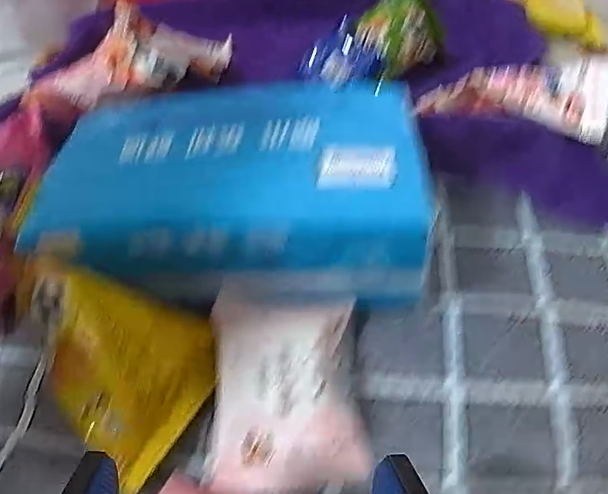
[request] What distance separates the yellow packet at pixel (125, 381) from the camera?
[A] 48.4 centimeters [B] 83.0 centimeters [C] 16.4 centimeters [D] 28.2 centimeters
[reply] C
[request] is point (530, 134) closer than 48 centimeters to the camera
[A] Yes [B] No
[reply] A
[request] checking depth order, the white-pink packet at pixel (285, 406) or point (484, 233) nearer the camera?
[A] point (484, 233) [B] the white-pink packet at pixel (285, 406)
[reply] B
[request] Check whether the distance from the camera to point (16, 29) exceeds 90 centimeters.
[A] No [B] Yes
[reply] A
